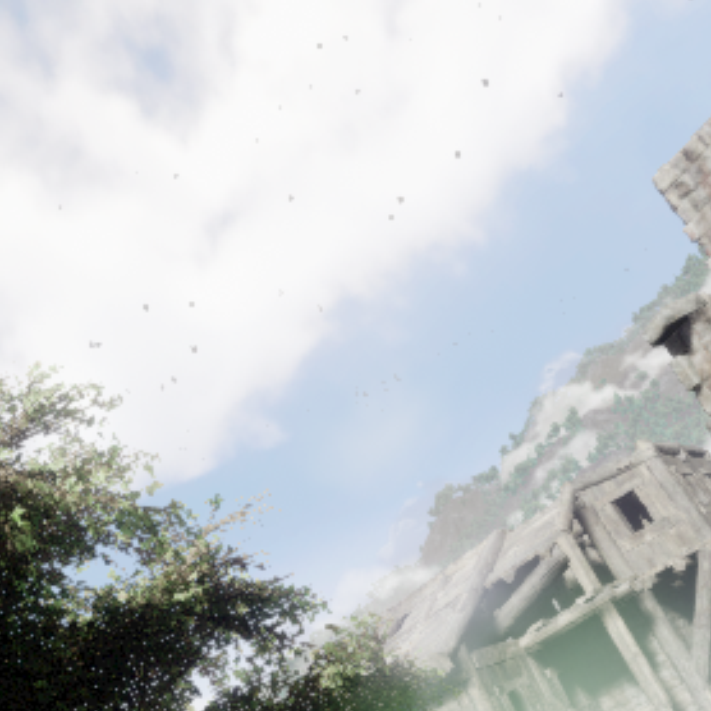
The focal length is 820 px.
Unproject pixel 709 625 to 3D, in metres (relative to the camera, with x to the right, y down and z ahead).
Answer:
(8.44, 6.40, 18.06)

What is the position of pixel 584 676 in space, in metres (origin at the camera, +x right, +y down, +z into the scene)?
(5.93, 8.29, 19.62)

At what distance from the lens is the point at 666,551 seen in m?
19.1

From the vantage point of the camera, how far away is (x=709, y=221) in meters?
16.0

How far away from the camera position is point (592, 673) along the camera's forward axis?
64.1 ft

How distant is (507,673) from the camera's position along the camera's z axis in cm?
1759

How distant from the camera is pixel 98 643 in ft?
23.4

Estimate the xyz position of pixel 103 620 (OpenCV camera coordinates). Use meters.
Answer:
(-2.28, 2.43, 7.28)

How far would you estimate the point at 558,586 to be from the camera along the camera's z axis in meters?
27.7

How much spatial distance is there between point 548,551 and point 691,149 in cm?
876

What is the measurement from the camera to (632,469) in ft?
65.5

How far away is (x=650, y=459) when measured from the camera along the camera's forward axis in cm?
1968

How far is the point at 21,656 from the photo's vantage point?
21.7 feet
